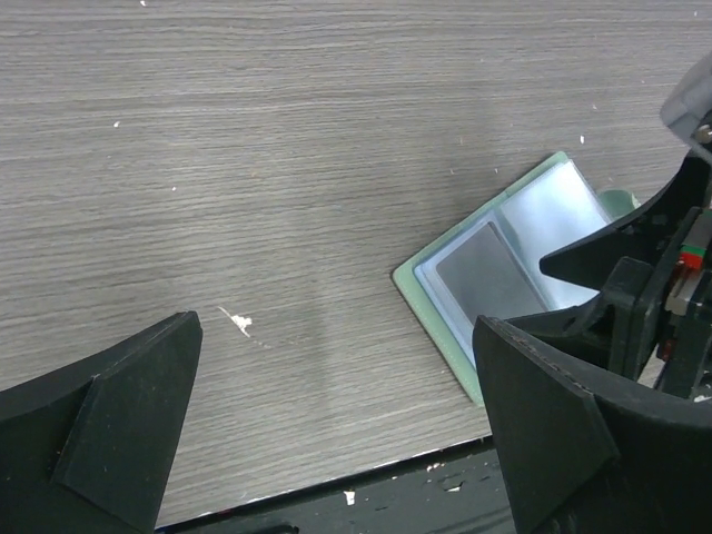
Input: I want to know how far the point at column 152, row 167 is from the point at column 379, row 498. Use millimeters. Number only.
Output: 231
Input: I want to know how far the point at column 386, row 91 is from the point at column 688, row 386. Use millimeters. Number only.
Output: 228
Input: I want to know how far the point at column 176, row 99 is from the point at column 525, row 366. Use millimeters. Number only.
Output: 241
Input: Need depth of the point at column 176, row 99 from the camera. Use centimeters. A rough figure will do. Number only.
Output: 27
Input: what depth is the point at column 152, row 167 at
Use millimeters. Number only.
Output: 261
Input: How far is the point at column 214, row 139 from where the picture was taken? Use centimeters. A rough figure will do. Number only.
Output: 27
